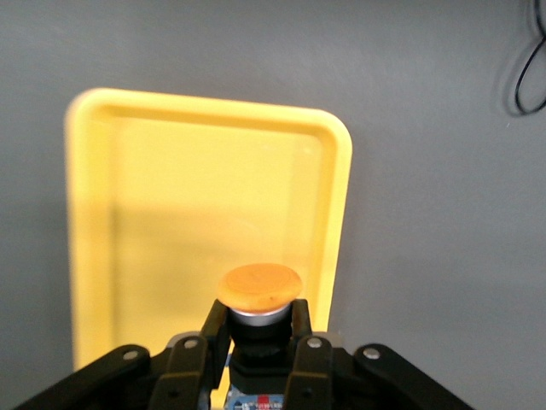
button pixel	(260,286)
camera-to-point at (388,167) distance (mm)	348
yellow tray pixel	(338,196)
